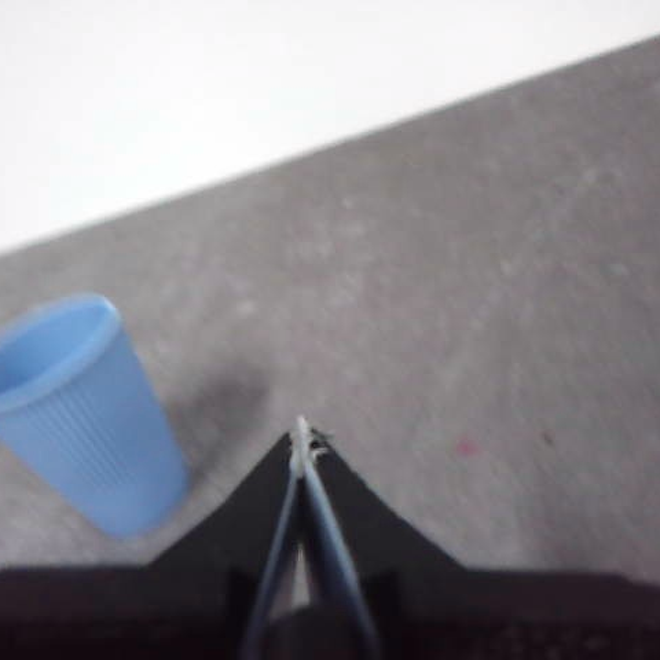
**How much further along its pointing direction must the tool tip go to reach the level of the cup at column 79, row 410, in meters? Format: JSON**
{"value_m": 0.134}

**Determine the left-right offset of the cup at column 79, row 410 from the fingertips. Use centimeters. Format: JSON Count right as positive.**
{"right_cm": -10.1}

